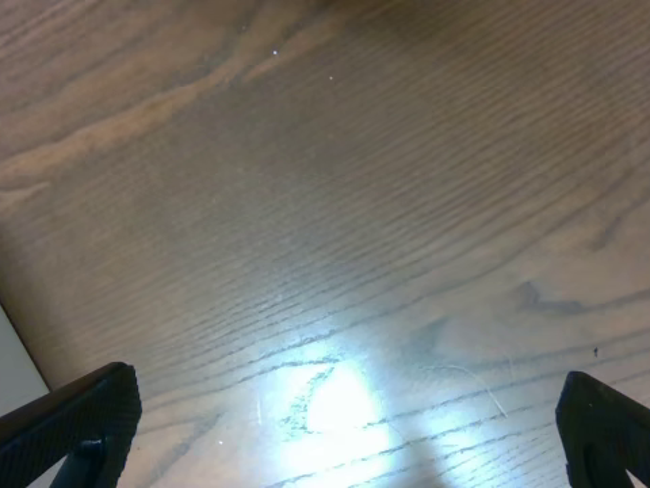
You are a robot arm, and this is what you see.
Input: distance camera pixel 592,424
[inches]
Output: 3.2
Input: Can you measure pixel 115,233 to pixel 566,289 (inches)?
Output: 11.1
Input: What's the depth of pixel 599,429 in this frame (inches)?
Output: 3.1
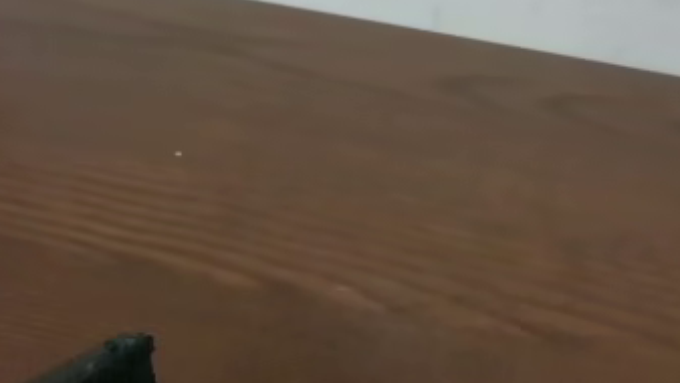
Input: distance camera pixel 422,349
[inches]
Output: 12.2
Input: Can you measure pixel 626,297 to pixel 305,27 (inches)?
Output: 14.5
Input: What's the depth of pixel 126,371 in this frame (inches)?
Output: 3.9
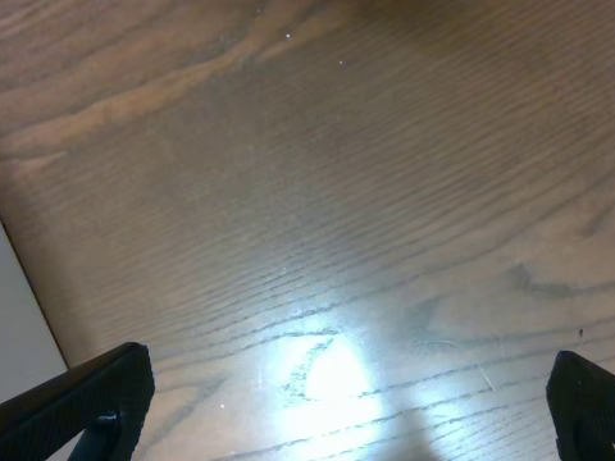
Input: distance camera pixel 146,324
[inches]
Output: 11.8
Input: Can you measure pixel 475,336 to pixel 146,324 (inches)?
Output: 8.9
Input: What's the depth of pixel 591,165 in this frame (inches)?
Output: 9.5
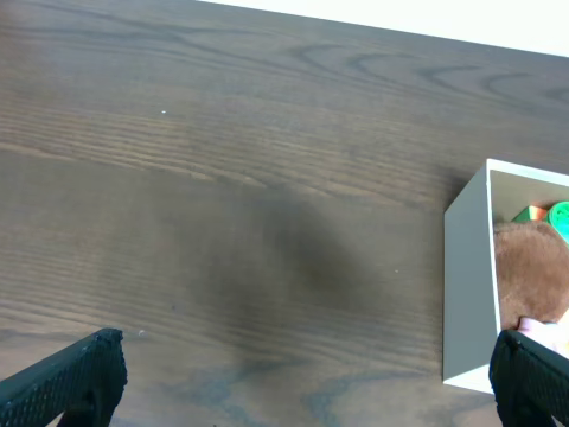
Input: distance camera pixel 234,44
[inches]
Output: 22.5
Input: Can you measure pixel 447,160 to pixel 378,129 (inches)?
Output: 3.8
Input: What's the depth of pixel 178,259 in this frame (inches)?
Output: 15.4
